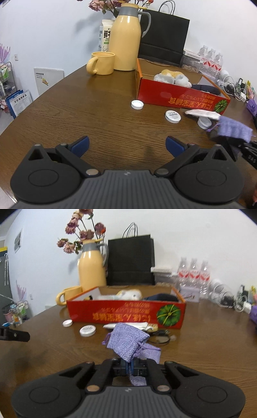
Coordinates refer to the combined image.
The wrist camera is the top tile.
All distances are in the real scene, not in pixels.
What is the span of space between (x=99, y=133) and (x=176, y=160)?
16.9 cm

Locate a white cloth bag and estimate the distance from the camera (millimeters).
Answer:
(202, 113), 260 millimeters

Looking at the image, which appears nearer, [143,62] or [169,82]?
[169,82]

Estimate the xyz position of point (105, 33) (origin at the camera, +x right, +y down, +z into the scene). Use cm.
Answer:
(-10.7, -35.8, 49.0)

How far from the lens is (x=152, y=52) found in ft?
1.862

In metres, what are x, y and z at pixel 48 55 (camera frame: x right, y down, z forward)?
(-0.672, -0.439, 0.783)

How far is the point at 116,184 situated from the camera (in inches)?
1.97

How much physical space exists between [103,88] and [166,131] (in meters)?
0.221

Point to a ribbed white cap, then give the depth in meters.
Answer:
(204, 123), 0.253 meters

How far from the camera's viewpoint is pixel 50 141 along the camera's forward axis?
178 millimetres

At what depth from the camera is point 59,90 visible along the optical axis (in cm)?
31.7

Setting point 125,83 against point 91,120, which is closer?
point 91,120

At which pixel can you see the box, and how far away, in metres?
(177, 94), 0.292 metres

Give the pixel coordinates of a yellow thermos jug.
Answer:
(126, 38)

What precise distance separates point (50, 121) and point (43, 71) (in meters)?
0.953

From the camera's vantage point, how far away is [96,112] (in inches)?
10.31

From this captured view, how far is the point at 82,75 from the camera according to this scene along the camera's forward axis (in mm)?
421

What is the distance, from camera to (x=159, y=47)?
0.549 metres

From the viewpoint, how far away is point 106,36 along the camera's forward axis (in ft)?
1.646

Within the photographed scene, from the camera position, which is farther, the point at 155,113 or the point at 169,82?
the point at 169,82

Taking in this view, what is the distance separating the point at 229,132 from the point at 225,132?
0.44 inches
